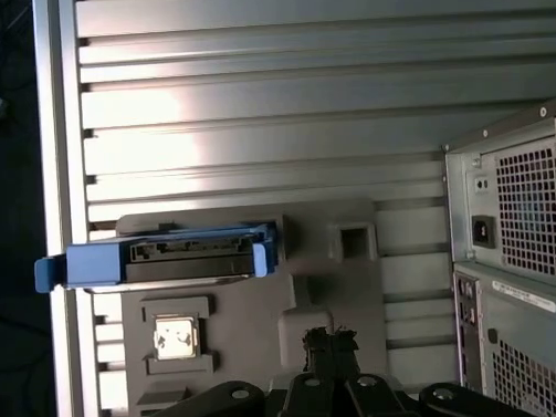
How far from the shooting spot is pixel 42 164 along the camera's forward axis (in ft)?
1.238

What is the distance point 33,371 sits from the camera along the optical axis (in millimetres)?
1191

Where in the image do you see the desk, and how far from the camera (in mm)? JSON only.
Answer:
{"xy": [278, 33], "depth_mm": 370}

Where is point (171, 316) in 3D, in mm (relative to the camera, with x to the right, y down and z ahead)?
(-85, 87, 358)

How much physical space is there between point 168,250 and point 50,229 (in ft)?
0.678

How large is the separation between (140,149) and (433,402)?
32.6 cm

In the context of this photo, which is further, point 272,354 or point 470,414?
point 272,354

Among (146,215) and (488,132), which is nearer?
(488,132)

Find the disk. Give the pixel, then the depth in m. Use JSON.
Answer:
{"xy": [167, 256], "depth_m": 0.220}

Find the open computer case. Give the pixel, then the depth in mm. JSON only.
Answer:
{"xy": [531, 256], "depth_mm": 266}

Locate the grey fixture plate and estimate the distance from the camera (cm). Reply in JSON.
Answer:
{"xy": [326, 277], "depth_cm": 36.7}

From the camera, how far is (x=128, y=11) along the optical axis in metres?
0.373

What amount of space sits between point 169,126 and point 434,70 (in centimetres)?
23.3

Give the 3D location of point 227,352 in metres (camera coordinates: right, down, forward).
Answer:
(-0.042, 0.119, 0.368)

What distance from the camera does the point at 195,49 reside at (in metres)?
0.372

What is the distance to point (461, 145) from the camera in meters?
0.326

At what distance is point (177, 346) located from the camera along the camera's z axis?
0.356 m

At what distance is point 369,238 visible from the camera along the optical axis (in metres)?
0.328

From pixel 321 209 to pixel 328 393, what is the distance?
0.868 ft

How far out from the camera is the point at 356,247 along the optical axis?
0.355m

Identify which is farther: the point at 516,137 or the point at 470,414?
the point at 516,137
